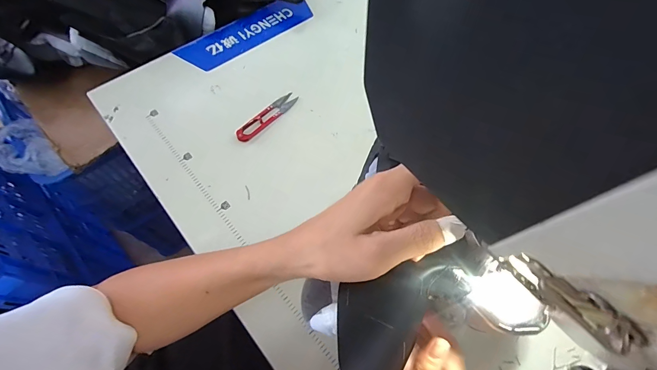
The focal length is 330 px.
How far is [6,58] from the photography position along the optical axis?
0.627 meters

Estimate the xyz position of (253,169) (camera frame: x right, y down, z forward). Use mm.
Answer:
(-109, -23, 480)

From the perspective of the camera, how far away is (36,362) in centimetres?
20.2

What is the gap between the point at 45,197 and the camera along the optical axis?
0.900 metres

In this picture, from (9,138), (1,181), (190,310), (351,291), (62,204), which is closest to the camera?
(351,291)

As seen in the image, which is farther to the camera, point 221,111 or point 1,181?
point 1,181

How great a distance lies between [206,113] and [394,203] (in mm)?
396

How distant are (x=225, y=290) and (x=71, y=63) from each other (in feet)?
2.319

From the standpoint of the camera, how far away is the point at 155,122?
20.18 inches

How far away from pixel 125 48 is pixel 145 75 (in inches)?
2.86

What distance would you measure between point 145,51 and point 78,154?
0.777 ft

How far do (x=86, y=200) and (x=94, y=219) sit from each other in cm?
34.4

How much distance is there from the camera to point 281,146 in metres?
0.496

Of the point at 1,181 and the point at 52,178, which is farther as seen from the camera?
the point at 1,181

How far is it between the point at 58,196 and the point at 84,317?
0.918 meters

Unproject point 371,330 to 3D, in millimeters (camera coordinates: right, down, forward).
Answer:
(33, 111, 252)

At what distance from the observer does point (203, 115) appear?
0.517 meters

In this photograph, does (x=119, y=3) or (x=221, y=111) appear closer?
(x=221, y=111)

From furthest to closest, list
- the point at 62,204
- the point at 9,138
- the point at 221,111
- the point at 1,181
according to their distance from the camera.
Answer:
1. the point at 62,204
2. the point at 1,181
3. the point at 9,138
4. the point at 221,111

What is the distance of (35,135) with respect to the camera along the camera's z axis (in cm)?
69.2

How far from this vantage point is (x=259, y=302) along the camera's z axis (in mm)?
391

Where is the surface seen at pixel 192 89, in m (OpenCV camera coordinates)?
(-0.218, -0.153, 0.527)

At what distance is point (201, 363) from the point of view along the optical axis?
456 mm
